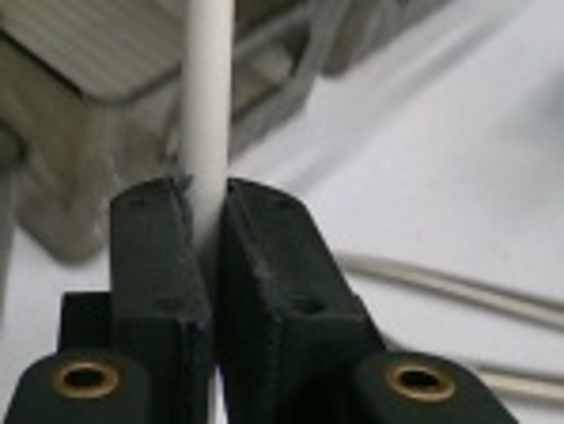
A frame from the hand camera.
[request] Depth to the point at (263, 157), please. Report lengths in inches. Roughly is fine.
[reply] Its depth is about 14 in.
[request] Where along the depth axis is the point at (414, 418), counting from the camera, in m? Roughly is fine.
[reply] It's roughly 0.07 m from the lens.
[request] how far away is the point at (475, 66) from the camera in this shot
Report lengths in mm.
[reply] Roughly 444 mm.
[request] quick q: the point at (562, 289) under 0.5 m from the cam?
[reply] yes
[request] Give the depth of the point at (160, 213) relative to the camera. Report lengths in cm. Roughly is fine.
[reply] 10 cm.
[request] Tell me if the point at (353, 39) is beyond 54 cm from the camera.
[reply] no
